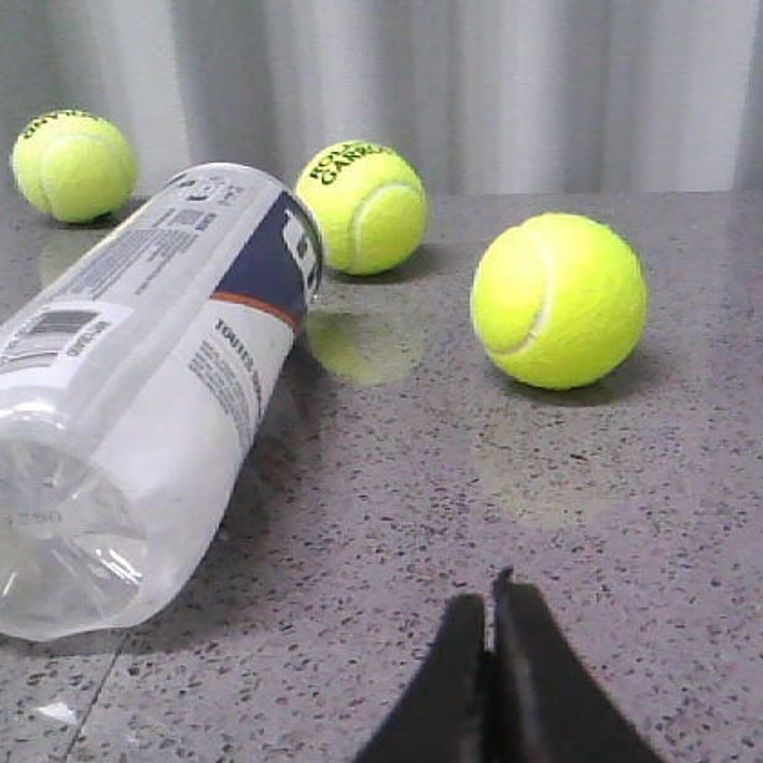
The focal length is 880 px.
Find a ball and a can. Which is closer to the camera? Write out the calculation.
Ball: pixel (557, 301), depth ≈ 30.4 cm
Can: pixel (114, 389), depth ≈ 20.9 cm
Comparison: 20.9 < 30.4
Answer: can
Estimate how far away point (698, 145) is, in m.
0.626
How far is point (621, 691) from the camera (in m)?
0.201
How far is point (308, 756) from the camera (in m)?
0.188
